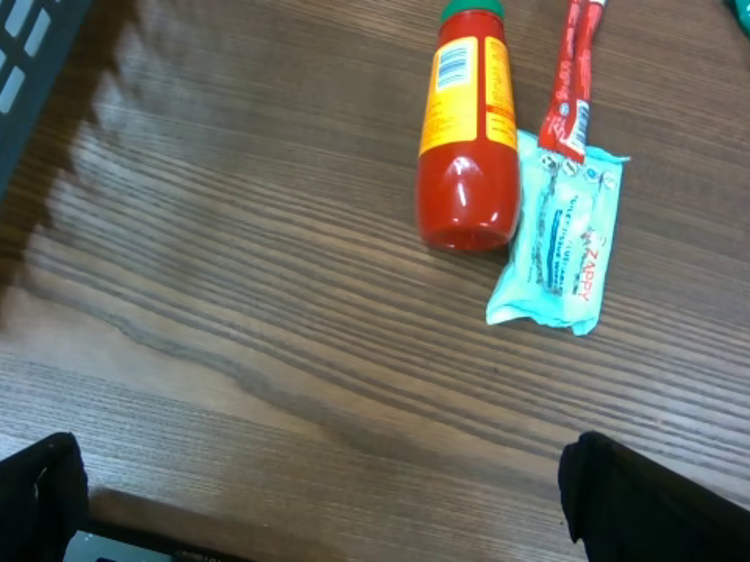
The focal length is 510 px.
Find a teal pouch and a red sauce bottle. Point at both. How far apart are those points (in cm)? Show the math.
Teal pouch: pixel (550, 288), depth ≈ 30.9 cm
Red sauce bottle: pixel (471, 169), depth ≈ 28.3 cm
Difference across the image ≈ 8.7 cm
Depth difference = 30.9 - 28.3 = 2.6 cm
Total distance = sqrt(difference across the image^2 + depth difference^2) = sqrt(8.7^2 + 2.6^2) = 9.1 cm
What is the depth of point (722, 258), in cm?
34.2
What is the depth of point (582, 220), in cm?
31.2
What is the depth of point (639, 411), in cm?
33.2
